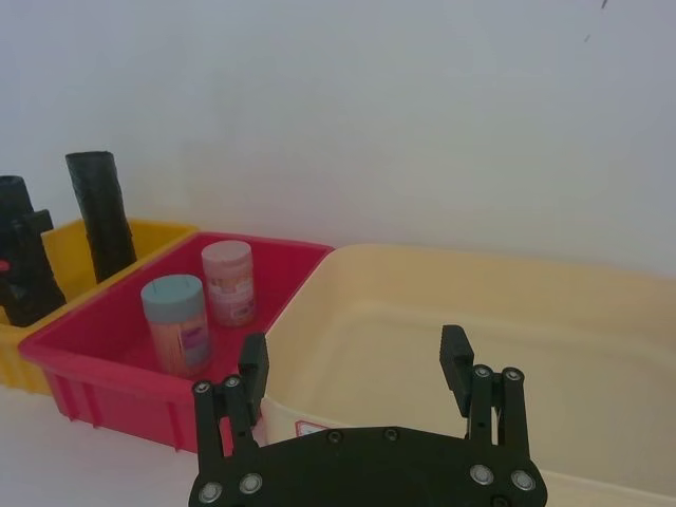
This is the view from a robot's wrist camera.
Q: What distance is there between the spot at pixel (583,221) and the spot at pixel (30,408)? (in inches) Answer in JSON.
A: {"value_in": 20.6}
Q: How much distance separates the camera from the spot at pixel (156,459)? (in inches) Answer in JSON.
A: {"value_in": 11.3}
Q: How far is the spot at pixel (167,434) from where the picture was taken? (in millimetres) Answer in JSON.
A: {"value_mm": 291}
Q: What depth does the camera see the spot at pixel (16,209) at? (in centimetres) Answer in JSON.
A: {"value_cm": 35.1}
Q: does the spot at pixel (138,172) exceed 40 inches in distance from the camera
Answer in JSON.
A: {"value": false}
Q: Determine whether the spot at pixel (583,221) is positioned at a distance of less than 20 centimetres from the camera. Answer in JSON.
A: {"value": false}
